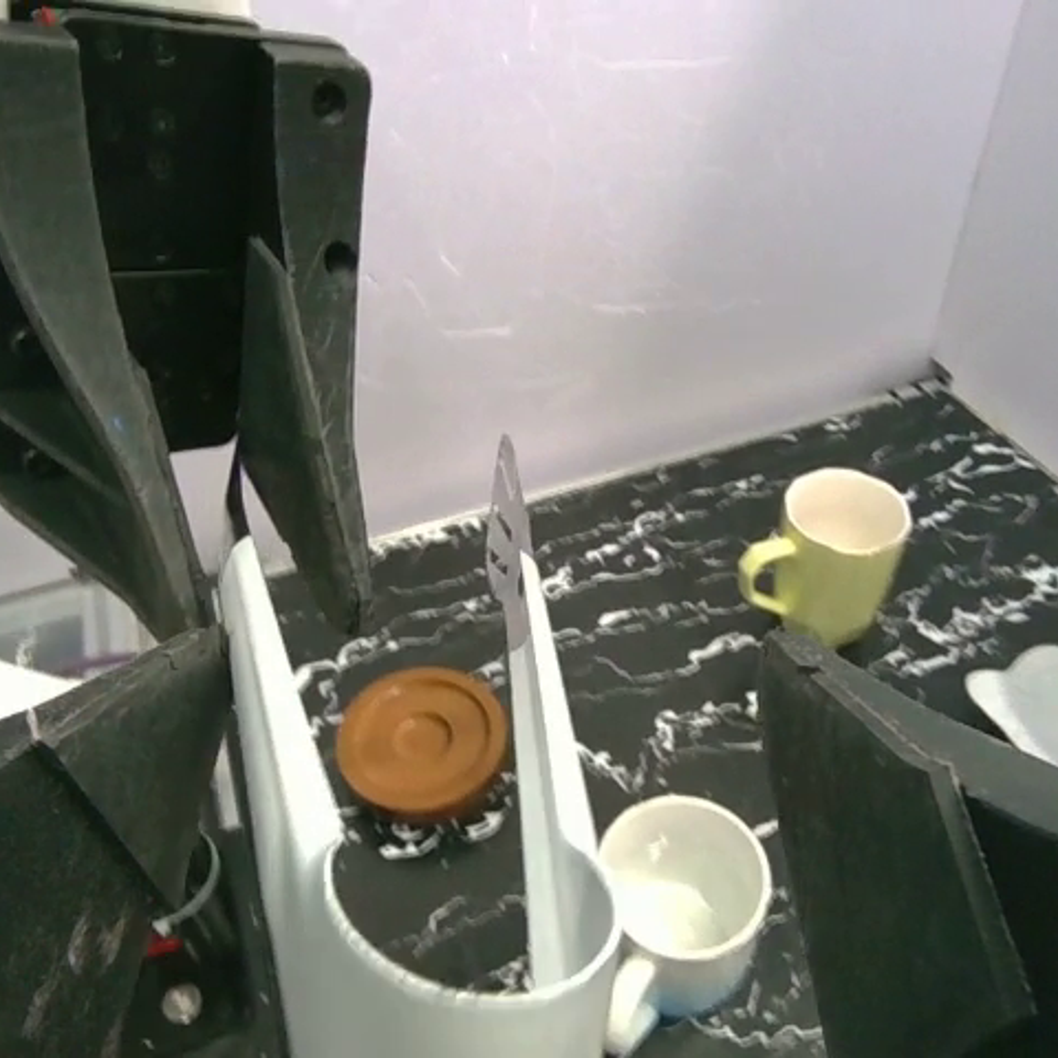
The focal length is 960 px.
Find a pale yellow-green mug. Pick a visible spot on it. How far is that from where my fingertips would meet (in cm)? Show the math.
Where the fingertips would meet: at (486, 652), depth ~ 14.9 cm
Pale yellow-green mug: at (829, 560), depth ~ 62.3 cm
Forward = object depth - fingertip depth = 62.3 - 14.9 = 47.4 cm
Right of the fingertips ~ 19.8 cm
Down from the fingertips ~ -0.3 cm
Distance = sqrt(forward**2 + right**2 + down**2) = sqrt(47.4**2 + 19.8**2 + (-0.3)**2) = 51.4 cm
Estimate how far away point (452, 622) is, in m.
0.732
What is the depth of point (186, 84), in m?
0.194
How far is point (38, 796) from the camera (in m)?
0.092
